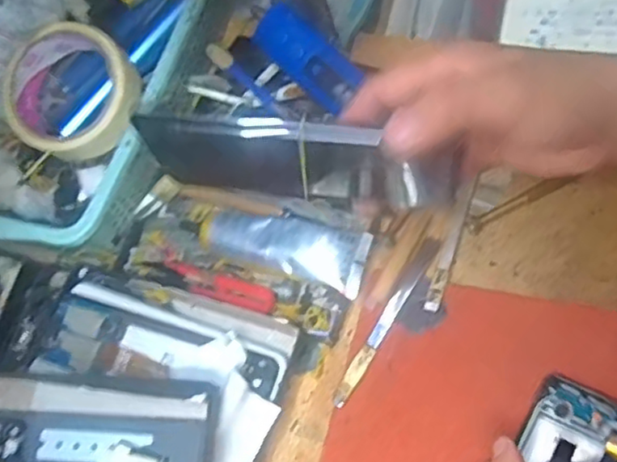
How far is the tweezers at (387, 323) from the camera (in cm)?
43.7
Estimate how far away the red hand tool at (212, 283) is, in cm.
45.4
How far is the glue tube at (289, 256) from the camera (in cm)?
44.5
